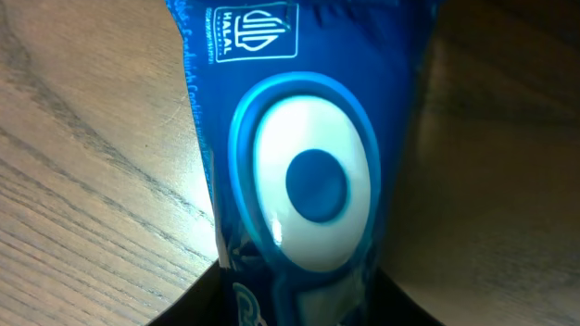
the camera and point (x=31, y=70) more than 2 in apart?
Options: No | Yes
Yes
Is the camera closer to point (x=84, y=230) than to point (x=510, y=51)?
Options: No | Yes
No
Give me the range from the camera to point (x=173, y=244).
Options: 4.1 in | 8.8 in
4.1 in
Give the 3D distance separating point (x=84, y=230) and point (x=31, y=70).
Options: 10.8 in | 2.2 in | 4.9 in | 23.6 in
2.2 in
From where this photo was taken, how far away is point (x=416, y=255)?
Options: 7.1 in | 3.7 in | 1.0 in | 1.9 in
3.7 in
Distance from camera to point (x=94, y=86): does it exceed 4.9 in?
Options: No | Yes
No
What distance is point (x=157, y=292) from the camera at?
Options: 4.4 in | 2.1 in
4.4 in
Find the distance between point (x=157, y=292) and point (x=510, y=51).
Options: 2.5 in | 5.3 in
5.3 in
